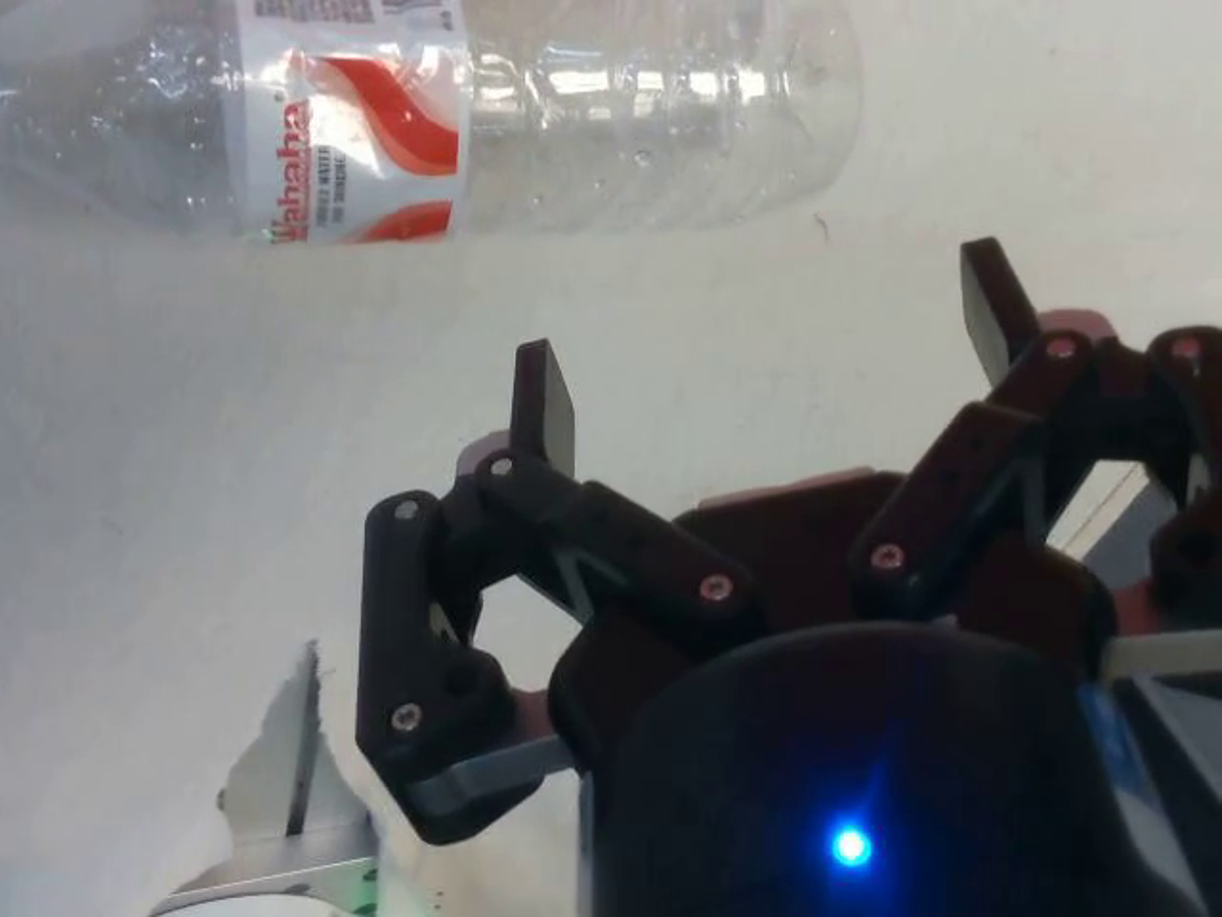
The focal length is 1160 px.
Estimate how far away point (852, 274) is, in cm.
42.5
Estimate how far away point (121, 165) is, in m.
0.25
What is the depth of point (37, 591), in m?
0.41
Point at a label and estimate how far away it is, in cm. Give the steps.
Pixel: (359, 136)
Edge pixels: (226, 121), (468, 121)
Size in the image = 468 - 226 = 242 px
Physical size ≈ 5.1 cm
Distance from the camera = focal length * physical size / size in the image = 1160 * 5.1 / 242 = 24.4 cm
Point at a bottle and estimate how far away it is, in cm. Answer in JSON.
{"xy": [631, 115], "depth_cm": 27.5}
